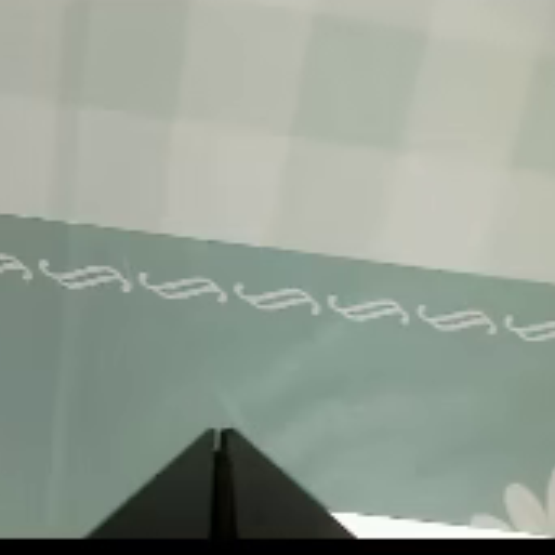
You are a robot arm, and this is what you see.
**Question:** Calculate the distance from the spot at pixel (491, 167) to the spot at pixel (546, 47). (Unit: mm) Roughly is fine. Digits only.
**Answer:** 45

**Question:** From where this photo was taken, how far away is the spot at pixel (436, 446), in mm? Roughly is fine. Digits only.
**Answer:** 332

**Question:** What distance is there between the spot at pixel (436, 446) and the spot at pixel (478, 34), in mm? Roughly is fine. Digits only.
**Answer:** 170

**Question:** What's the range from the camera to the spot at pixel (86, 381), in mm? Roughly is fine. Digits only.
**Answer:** 292

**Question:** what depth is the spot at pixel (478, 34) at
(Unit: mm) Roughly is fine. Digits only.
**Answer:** 274

